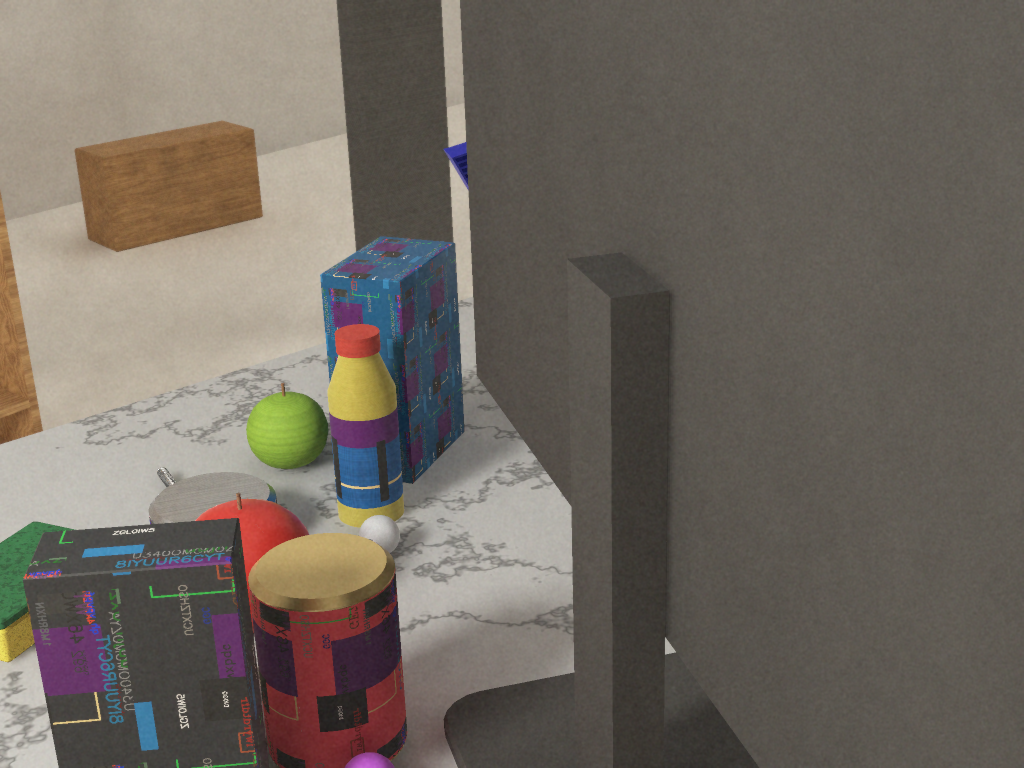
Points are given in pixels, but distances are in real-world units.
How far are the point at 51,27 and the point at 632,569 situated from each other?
3.759m

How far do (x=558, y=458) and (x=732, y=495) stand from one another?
0.235 meters

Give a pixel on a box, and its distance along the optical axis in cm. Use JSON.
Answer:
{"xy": [411, 335], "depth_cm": 100.1}

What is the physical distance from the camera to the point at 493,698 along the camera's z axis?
2.522ft

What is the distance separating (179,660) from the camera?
2.044ft

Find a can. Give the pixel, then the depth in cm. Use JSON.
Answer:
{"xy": [328, 650], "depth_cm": 68.7}

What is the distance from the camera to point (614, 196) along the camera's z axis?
24.26 inches

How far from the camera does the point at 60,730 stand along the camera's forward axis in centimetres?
63.1

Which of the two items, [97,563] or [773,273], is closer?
[773,273]

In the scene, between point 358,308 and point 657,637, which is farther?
point 358,308

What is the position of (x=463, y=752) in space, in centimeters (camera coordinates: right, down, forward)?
(-2.5, 19.1, 72.6)

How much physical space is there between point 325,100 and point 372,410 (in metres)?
3.998

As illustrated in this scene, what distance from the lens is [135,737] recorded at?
636mm

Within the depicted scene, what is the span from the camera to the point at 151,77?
4233 mm

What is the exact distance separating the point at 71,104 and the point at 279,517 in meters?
3.518

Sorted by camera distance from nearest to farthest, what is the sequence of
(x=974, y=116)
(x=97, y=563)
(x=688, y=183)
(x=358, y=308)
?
1. (x=974, y=116)
2. (x=688, y=183)
3. (x=97, y=563)
4. (x=358, y=308)

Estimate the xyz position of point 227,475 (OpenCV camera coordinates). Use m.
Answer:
(-0.198, 0.064, 0.978)

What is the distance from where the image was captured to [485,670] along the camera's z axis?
0.811 meters

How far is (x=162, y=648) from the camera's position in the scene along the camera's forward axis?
620 millimetres
